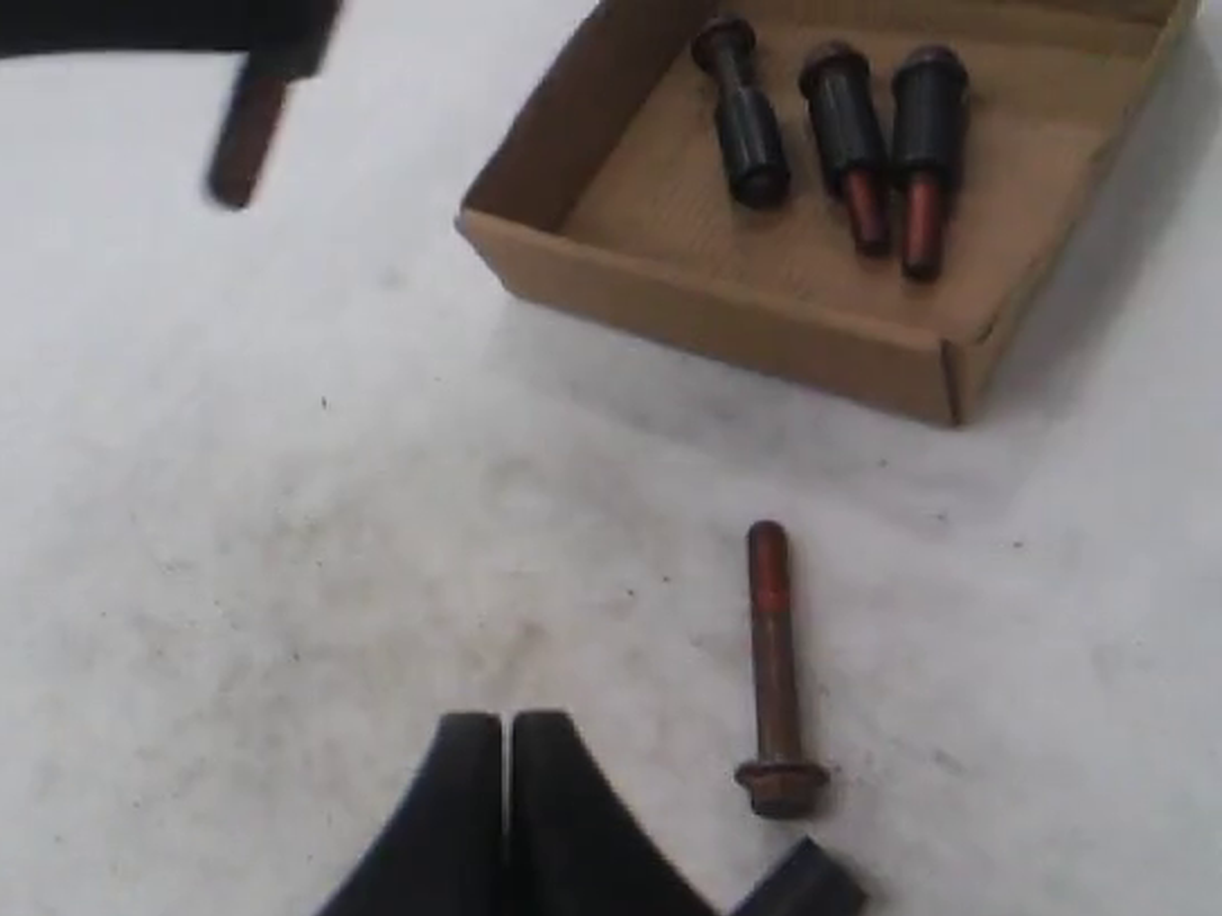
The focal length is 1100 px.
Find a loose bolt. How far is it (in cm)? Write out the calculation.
Position in the image: (773, 662)
Opposite edges: (780, 527), (780, 818)
Span in the image = 818 − 527 = 291 px
Actual span ≈ 7.2 cm
Depth = focal length × actual span ÷ span in the image = 1100 × 7.2 ÷ 291 = 27.2 cm
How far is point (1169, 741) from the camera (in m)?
0.231
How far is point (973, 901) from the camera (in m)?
0.231
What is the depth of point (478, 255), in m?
0.374
